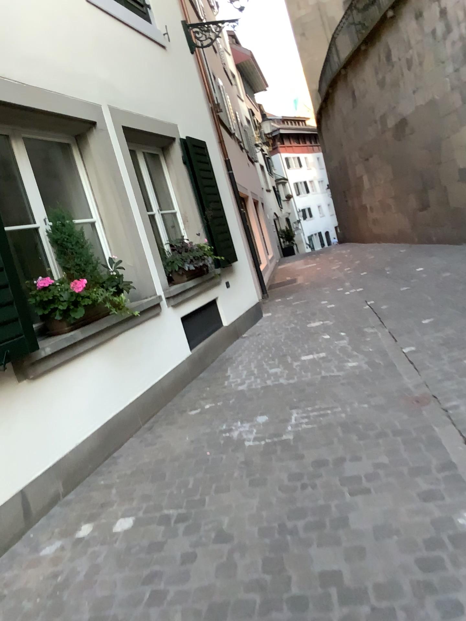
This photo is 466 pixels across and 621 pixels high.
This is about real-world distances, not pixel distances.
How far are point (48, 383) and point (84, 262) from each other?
98 cm

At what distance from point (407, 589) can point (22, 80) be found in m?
3.54

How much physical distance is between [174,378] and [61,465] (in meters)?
1.70

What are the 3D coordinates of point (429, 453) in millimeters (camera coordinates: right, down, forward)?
(997, 756, 2596)

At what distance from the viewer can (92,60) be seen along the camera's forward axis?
172 inches

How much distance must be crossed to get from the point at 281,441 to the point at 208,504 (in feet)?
2.30

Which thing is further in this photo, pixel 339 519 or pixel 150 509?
pixel 150 509

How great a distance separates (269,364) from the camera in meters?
4.91

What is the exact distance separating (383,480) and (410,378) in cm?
141

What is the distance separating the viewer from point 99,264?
12.9 ft

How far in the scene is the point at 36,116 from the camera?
3643mm

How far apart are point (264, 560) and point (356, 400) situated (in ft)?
5.48

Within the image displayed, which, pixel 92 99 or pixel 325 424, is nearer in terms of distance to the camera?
pixel 325 424

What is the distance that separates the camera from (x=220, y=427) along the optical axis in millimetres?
3564

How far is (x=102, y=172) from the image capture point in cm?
432

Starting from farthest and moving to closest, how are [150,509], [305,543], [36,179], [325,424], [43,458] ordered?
[36,179], [325,424], [43,458], [150,509], [305,543]

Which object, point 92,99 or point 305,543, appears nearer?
point 305,543

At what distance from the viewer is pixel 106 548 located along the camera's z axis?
2.38 metres

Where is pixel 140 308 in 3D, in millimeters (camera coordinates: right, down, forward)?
(-775, 37, 4387)

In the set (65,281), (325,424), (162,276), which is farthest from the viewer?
(162,276)

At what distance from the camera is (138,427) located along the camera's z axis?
152 inches

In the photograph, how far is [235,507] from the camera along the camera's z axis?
2488 millimetres

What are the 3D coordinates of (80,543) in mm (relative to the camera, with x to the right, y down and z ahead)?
(-726, 1148, 2467)
